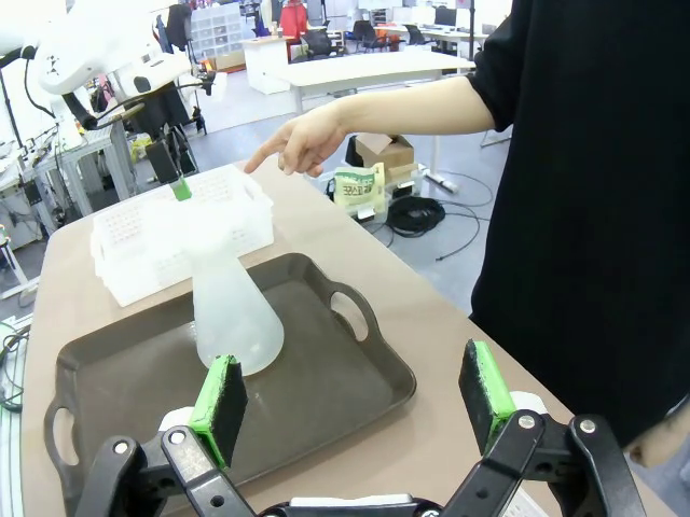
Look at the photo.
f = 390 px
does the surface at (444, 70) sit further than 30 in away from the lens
yes

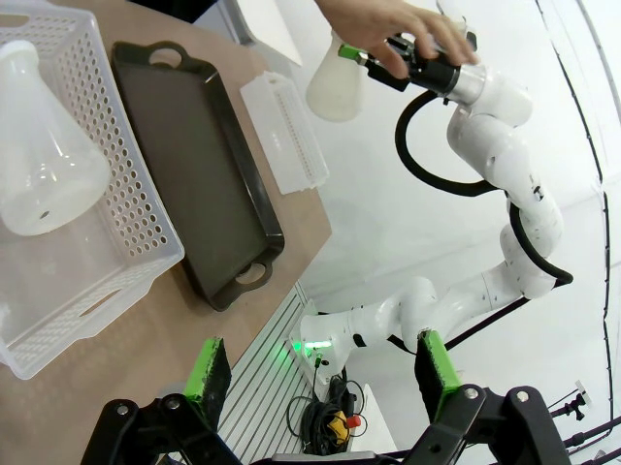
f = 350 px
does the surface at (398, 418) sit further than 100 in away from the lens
no

